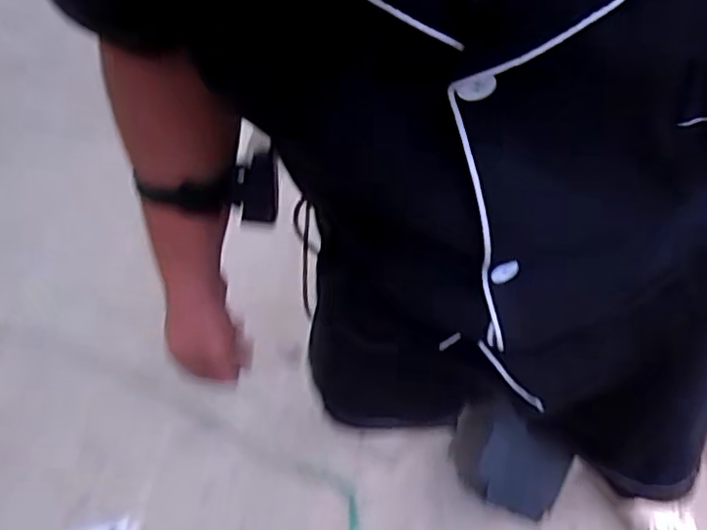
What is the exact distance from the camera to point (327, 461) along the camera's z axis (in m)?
1.407

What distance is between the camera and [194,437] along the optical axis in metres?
1.548

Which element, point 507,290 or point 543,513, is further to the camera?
point 543,513

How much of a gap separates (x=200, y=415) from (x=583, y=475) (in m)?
0.899

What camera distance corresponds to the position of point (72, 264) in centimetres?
198.5

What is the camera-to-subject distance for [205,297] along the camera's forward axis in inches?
25.19

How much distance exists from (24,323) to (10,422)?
29.8 centimetres

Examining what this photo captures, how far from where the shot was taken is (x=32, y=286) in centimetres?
193.8

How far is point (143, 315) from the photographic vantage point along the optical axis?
1802 mm

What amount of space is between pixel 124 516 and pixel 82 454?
7.76 inches

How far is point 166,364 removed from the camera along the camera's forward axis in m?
1.669

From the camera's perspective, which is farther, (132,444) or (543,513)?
(132,444)

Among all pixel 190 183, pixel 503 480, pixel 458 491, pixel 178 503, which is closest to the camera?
pixel 190 183

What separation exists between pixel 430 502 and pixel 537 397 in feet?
2.913

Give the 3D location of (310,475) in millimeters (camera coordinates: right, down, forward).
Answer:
(-84, 462, 1407)

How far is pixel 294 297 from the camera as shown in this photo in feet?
5.121

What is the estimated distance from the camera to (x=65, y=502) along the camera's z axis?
151.3cm

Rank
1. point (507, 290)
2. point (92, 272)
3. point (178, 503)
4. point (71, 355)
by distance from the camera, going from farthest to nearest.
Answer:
point (92, 272) → point (71, 355) → point (178, 503) → point (507, 290)

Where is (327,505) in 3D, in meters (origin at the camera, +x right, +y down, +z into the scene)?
(-0.047, 0.517, 1.376)

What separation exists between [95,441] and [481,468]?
3.134 ft

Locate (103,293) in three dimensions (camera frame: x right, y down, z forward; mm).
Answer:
(-673, 81, 1878)

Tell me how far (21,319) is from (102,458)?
521 mm

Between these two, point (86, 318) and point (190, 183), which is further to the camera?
point (86, 318)
